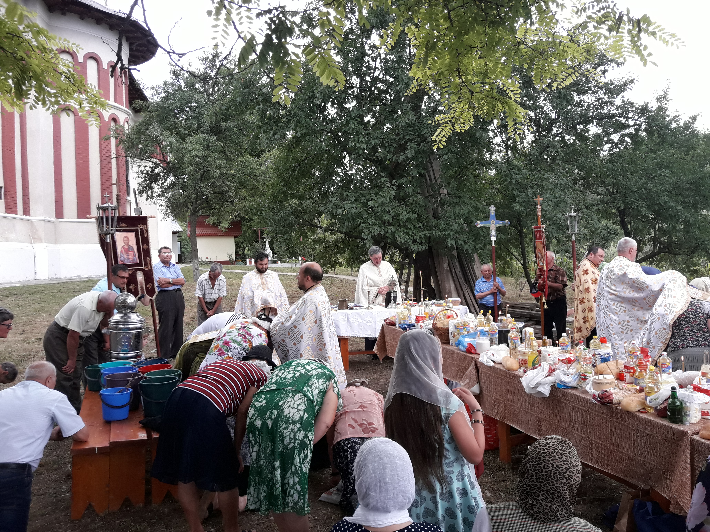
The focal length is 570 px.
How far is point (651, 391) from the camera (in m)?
3.318
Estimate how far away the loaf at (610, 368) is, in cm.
365.0
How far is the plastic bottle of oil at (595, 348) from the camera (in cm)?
410.0
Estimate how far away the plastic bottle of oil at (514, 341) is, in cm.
450.0
